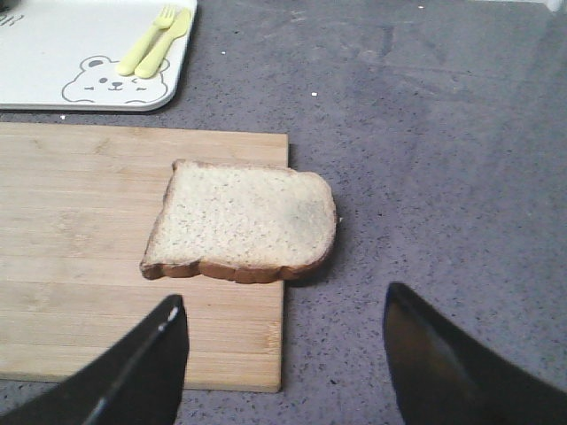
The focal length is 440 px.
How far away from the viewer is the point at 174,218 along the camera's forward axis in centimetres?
33.5

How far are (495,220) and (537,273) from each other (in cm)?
5.6

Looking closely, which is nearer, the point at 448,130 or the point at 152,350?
the point at 152,350

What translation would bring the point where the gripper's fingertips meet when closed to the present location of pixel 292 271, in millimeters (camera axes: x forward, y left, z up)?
(194, -6, -17)

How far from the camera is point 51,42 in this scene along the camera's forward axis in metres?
0.55

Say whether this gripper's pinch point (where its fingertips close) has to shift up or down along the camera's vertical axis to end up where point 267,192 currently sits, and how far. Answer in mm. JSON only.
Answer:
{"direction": "up", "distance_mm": 40}

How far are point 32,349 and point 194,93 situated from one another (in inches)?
12.16

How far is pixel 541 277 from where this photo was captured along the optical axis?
34.6cm

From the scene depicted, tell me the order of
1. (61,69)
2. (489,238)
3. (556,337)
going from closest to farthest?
(556,337) < (489,238) < (61,69)

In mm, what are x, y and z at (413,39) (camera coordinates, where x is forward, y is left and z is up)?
(579, -175, 215)

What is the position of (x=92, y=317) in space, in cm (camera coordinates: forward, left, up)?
(30.0, 12.8, -7.9)

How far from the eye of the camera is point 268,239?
0.32m

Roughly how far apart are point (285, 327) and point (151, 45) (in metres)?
0.40

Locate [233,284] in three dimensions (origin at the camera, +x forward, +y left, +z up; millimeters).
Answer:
(318, 35, -60)

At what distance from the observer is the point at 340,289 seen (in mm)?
335

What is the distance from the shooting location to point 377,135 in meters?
0.45

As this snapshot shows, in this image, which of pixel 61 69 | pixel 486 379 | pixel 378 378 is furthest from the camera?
pixel 61 69

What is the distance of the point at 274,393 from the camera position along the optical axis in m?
0.28

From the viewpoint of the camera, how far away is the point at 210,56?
0.55 metres

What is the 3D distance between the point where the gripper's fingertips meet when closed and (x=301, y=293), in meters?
0.22

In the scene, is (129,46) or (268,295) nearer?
(268,295)

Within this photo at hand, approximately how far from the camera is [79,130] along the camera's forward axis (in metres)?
0.42

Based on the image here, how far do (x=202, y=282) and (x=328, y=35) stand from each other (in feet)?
1.32

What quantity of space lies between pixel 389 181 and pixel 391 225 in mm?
53

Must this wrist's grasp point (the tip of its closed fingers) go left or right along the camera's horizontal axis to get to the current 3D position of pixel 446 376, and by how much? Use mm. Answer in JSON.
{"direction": "right", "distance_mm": 26}

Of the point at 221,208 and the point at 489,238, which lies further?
the point at 489,238

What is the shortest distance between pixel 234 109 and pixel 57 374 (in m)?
0.30
